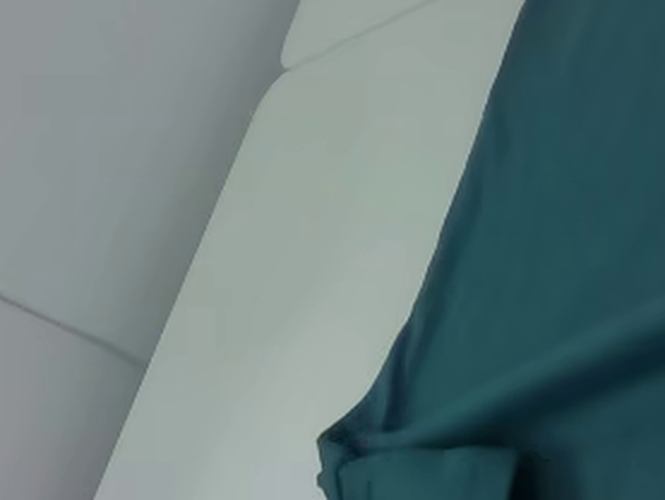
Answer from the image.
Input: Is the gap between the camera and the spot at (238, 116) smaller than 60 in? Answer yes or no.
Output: yes
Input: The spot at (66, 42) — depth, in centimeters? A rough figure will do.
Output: Roughly 97 cm from the viewpoint.
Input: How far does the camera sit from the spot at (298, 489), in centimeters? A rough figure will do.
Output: That's 67 cm.
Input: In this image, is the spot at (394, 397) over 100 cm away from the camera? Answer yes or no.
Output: no
